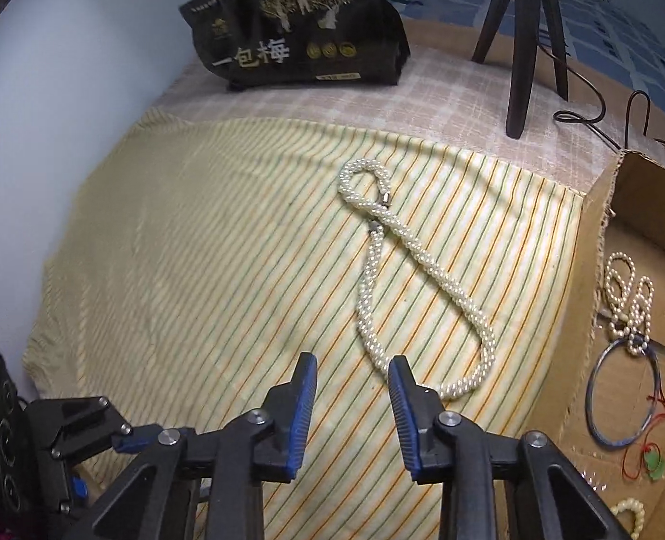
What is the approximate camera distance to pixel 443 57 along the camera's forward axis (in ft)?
0.83

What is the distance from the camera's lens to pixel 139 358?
213 mm

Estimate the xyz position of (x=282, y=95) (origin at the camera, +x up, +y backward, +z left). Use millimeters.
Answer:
(194, -285, 57)

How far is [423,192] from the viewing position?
0.625 ft

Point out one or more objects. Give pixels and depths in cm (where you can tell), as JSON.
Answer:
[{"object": "green charm", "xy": [654, 467]}, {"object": "bangle", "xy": [591, 382]}, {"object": "cardboard box", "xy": [587, 286], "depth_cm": 9.9}, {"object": "thin pearl strand", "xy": [623, 294]}, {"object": "yellow striped cloth", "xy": [202, 257], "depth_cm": 22.6}, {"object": "thick pearl necklace", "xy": [423, 257]}]

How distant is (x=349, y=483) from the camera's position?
5.44 inches

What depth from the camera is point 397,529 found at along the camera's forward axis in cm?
11.9

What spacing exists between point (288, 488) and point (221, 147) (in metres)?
0.30

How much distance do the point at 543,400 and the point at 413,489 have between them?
8.7cm

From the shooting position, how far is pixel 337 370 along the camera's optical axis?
0.542 feet

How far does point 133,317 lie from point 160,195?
0.13 meters

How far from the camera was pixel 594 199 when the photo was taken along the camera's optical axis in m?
0.12

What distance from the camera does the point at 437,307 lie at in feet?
0.54

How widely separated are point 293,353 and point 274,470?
0.384ft

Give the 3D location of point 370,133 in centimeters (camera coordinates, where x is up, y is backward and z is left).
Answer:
(11.0, -22.0, -2.9)

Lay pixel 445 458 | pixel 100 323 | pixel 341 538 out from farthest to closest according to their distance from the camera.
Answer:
pixel 100 323 → pixel 341 538 → pixel 445 458

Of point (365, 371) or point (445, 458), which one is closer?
point (445, 458)

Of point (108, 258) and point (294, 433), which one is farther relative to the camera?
point (108, 258)
